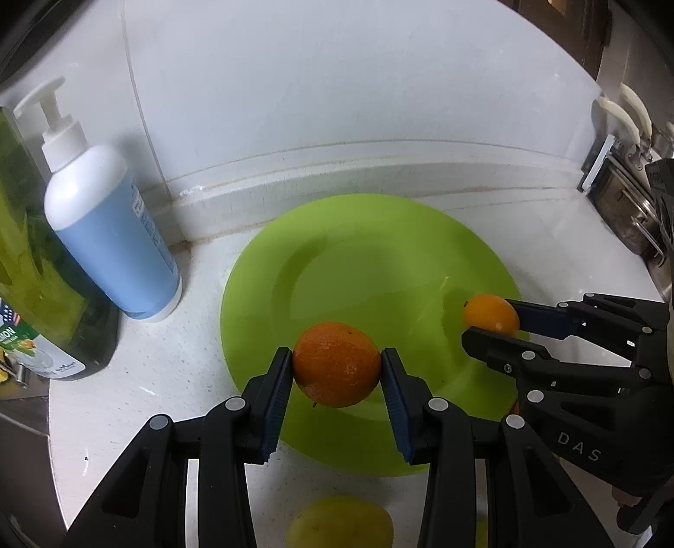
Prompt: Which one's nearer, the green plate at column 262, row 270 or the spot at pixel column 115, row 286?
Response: The spot at pixel column 115, row 286.

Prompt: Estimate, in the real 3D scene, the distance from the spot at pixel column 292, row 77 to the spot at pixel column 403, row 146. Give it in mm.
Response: 128 mm.

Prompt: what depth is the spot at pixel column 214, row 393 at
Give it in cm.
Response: 14.4 cm.

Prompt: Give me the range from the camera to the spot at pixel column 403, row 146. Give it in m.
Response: 0.235 m.

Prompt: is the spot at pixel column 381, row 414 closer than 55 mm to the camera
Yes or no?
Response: No.

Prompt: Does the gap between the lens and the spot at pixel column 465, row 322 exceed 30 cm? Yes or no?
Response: No.

